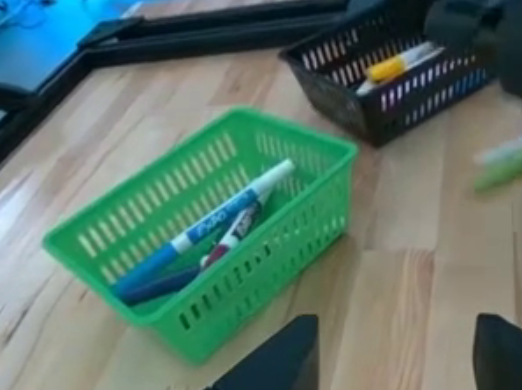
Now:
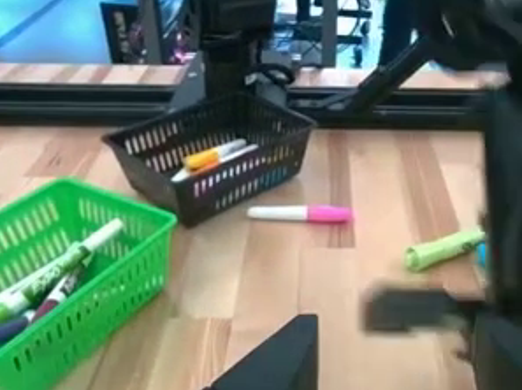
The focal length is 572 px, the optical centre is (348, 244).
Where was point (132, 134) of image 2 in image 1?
[309, 47]
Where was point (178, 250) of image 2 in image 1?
[366, 175]
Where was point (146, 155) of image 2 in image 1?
[326, 70]
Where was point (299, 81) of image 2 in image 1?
out of view
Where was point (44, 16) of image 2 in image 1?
out of view
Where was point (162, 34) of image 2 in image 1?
out of view
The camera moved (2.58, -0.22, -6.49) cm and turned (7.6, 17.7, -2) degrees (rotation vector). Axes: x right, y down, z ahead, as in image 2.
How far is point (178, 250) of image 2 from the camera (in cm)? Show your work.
Same point in image 1: (366, 175)
Lens distortion: small
Without the rotation = (366, 175) rotated by (-7.6, -17.7, 2) degrees = (187, 248)
Shift in x = 187 − 178 = 9 px, too small to triangulate
Depth by eye ≈ 44.6 cm
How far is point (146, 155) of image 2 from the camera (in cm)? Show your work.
Same point in image 1: (326, 70)
Lens distortion: small
Without the rotation = (326, 70) rotated by (-7.6, -17.7, 2) degrees = (150, 139)
Shift in y = 139 − 155 = -16 px
Pixels from centre = 139 − 244 = -105 px
Depth = (focal length × move down − pixels from centre × move ahead) / shift = (572 × (-0.22) − (-105) × (-6.49)) / (-16) = (-125.84 − 681.45) / (-16) = -807.29 / (-16) = 50.5 cm
